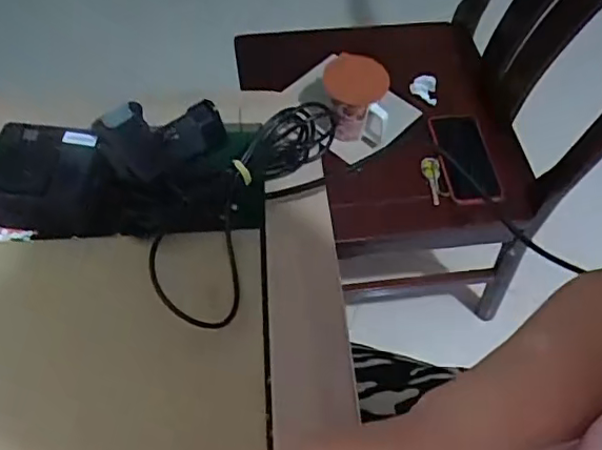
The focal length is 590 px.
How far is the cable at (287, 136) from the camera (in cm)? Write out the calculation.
Edges: (239, 161), (331, 111)
Actual size ≈ 8.2 cm
Size in the image = sqrt((331 - 239)^2 + (161 - 111)^2) = 105 px
Distance = focal length * actual size / size in the image = 590 * 8.2 / 105 = 46.1 cm
